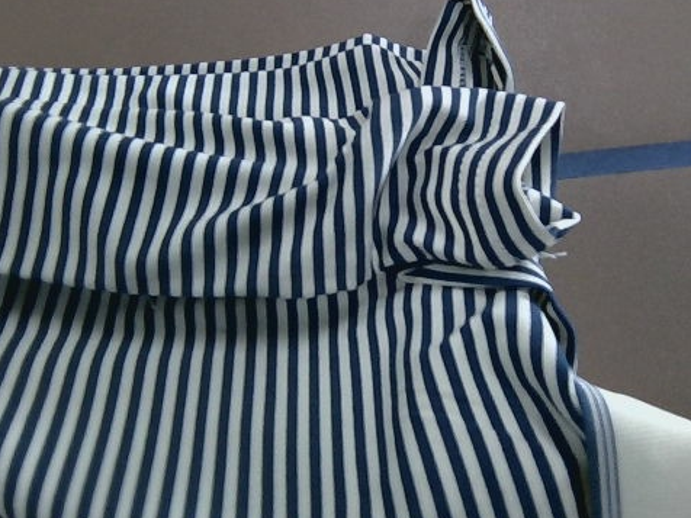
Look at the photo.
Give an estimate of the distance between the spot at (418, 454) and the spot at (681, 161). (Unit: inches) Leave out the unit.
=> 5.5
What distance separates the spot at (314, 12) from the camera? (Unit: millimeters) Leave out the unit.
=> 258
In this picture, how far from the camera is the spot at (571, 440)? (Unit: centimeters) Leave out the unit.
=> 18.5
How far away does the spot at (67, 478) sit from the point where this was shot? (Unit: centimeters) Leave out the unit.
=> 21.1
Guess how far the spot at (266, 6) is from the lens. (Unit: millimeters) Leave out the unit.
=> 260
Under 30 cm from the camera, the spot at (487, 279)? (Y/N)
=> Y
